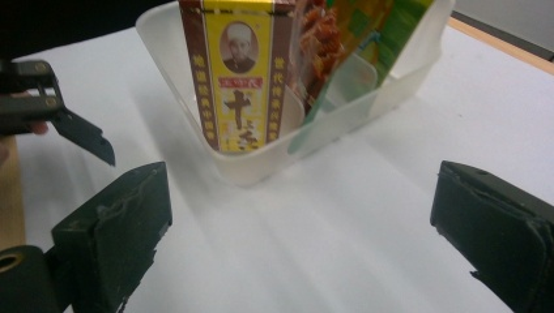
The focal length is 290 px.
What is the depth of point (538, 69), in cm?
31.0
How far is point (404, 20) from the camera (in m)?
0.20
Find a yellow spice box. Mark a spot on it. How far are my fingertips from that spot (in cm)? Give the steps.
Where the fingertips would meet: pixel (299, 172), depth ≈ 11.2 cm
Yellow spice box: pixel (237, 30), depth ≈ 15.4 cm
Ahead = object depth − fingertip depth = 15.4 − 11.2 = 4.2 cm
Right of the fingertips ≈ -3.0 cm
Down from the fingertips ≈ -7.5 cm
Total distance = √(ahead² + right² + down²) = √(4.2² + (-3.0)² + (-7.5)²) = 9.1 cm
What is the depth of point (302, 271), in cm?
19.1
